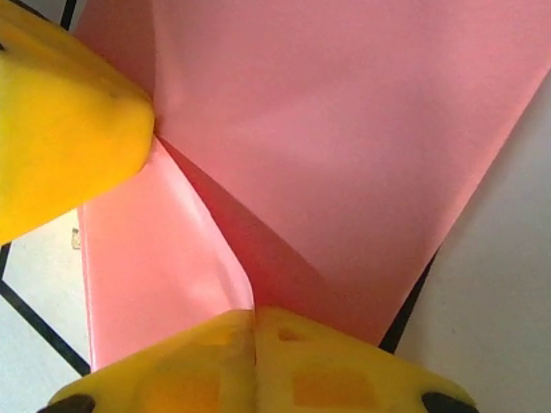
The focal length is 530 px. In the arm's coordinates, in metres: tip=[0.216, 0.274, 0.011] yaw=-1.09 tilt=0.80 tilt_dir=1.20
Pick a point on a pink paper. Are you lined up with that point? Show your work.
Pink paper: pixel (390, 4)
Going straight down, the gripper lands at: (265, 334)
Offset right in the picture ~ 0.026 m
Offset up in the picture ~ 0.055 m
Picture right, in the arm's axes = (cos(yaw), sin(yaw)) = (cos(-1.09), sin(-1.09)) = (0.462, -0.887)
Picture up, in the arm's axes = (-sin(yaw), cos(yaw)) = (0.887, 0.462)
Move = offset right * picture right + offset up * picture up = 0.026 * (0.462, -0.887) + 0.055 * (0.887, 0.462) = (0.061, 0.002) m
Goal = tip + move = (0.216, 0.274) + (0.061, 0.002) = (0.277, 0.276) m
Distance to move = sqrt(0.061**2 + 0.002**2) = 0.061 m
Lined up (within 0.02 m)? 0.061 >= 0.02, so no
